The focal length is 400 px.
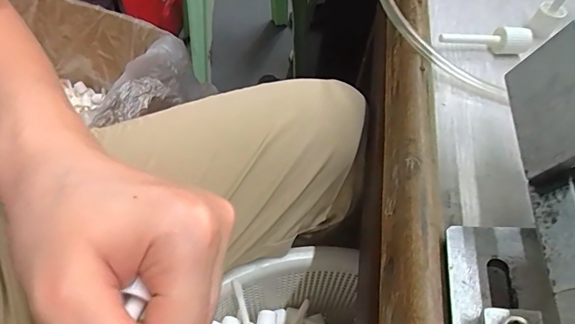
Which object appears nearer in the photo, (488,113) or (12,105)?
(12,105)

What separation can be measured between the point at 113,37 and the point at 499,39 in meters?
0.621

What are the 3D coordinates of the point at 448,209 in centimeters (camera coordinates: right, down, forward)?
(8.7, 2.6, 21.8)

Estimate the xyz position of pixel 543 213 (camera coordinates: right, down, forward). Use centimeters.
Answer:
(9.7, 1.9, 15.3)

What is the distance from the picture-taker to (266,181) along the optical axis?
0.309 m

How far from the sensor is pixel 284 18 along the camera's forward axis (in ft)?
4.473

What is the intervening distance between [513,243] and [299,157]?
15.8cm

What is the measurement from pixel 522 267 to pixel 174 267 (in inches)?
5.80

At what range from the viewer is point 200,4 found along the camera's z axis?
0.963m

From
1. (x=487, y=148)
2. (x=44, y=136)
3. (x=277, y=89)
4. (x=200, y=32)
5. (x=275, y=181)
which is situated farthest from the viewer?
(x=200, y=32)

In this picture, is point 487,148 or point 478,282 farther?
point 487,148

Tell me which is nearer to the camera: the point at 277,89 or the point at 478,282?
the point at 478,282

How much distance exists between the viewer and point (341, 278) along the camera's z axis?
390 mm

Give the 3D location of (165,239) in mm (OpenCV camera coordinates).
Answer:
(-38, 24, 126)

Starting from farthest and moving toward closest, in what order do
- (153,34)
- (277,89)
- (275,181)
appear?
(153,34) → (277,89) → (275,181)

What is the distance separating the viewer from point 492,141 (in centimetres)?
25.3

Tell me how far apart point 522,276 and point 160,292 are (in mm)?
149

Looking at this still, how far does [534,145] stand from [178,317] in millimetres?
149

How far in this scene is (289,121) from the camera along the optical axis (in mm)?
319

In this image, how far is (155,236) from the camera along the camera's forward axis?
0.414 feet

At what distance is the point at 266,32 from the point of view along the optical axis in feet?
4.692

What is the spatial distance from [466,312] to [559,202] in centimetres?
5.9

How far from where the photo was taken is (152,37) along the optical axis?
67.0 centimetres
